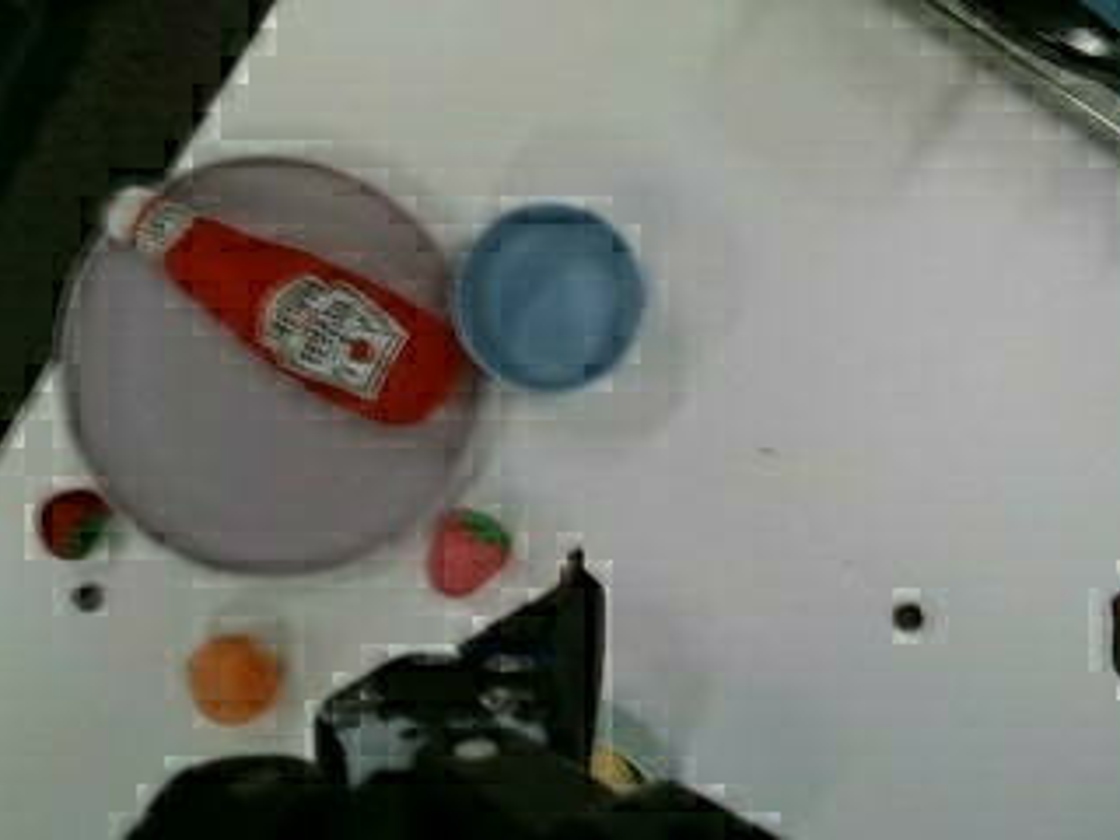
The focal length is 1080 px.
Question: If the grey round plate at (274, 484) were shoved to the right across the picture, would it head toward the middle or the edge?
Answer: the middle

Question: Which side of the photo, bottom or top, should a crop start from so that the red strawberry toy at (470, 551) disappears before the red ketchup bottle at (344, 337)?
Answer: bottom

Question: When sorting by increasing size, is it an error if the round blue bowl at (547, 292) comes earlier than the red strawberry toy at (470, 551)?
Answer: yes

